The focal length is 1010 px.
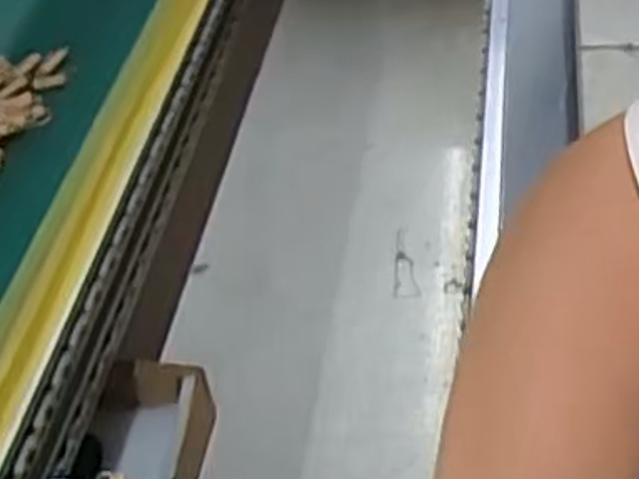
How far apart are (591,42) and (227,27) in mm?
412

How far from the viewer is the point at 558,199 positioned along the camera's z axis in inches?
13.98

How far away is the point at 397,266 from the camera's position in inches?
22.80

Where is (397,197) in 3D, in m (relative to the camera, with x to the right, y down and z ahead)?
(0.049, -0.026, 0.619)

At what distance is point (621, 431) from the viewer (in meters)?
0.30

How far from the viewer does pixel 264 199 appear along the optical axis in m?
0.61

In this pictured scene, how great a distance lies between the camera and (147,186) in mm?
505

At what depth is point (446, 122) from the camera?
2.202ft

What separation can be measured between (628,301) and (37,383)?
23.2 centimetres

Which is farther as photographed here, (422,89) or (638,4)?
(638,4)

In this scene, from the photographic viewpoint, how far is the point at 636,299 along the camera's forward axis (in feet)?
1.05

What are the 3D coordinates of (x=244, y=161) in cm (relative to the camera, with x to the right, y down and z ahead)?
(-4.5, -4.9, 63.5)

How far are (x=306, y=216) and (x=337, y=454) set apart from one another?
160mm

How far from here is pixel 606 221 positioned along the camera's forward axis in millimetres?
334

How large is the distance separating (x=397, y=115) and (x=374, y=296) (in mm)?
162

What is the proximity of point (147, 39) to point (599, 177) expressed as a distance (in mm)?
267

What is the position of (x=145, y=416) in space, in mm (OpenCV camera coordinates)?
(-81, 84, 518)

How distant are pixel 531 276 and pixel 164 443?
227mm

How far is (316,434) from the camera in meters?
0.51
